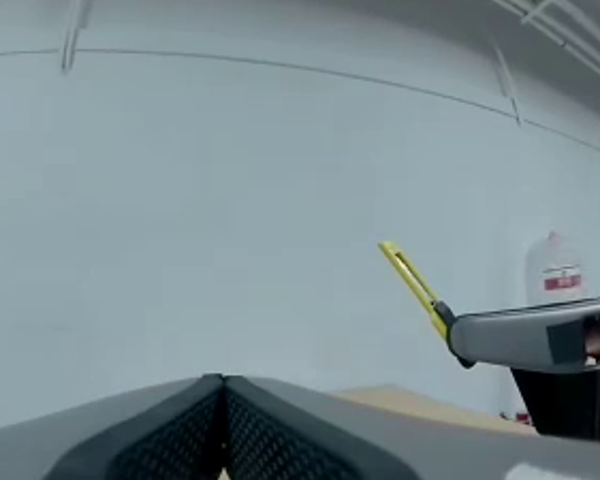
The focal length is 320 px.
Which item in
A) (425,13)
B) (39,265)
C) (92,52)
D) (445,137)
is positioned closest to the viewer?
(39,265)

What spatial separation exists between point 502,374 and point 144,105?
6.651 ft

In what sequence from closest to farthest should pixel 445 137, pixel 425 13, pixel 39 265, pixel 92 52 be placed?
pixel 39 265 < pixel 92 52 < pixel 445 137 < pixel 425 13

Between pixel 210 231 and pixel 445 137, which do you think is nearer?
pixel 210 231

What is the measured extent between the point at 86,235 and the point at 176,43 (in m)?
0.903

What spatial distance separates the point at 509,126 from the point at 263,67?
1578 mm

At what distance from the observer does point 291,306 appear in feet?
3.764

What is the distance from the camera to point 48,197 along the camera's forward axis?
884mm

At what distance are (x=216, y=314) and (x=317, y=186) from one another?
0.621m

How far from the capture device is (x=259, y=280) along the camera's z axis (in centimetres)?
111.9

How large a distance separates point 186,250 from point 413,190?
1.011 m

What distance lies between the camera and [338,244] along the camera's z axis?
126.1cm

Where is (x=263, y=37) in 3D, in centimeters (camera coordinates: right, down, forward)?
(-13.1, -93.8, 133.6)

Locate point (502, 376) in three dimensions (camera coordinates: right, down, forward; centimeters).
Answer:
(102.2, 66.2, 148.6)

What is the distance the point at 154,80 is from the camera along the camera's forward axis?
43.56 inches

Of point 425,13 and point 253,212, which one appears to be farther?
point 425,13

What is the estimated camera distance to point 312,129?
1.319 m

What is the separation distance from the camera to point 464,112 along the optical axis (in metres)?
1.725

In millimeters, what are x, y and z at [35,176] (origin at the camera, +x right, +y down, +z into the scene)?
(-920, -228, 874)

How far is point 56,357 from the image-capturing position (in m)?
0.815

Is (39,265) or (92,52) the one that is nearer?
(39,265)

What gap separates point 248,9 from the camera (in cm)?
134.5

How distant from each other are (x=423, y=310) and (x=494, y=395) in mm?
638
